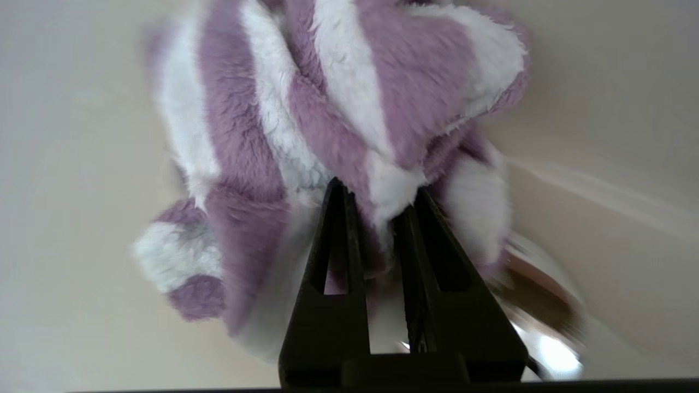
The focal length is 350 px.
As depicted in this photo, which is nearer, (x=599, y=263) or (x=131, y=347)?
(x=599, y=263)

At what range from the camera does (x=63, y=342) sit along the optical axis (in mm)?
145

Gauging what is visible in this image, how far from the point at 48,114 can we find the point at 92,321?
91 mm

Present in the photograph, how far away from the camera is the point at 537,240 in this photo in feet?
0.387

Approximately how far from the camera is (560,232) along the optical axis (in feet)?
0.379

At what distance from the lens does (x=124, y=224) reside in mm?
146

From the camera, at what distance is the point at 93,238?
0.479ft

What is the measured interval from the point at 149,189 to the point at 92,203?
0.026 m

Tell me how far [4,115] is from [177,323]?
4.62 inches

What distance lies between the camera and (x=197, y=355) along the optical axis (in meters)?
0.139

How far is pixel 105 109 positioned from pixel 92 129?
10 millimetres

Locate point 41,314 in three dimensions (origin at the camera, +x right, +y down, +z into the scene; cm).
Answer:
(-13.0, 4.8, 14.5)

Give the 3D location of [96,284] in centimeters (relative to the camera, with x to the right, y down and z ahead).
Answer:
(-10.7, 3.6, 14.5)

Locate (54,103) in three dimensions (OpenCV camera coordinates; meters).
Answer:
(-0.130, -0.041, 0.151)

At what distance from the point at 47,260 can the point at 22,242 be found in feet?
0.045

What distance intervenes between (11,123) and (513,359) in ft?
0.676

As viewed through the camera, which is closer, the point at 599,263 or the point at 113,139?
the point at 599,263

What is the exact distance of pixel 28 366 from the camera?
0.147m

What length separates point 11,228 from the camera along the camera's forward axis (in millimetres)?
147

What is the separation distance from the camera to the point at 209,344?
14.1cm
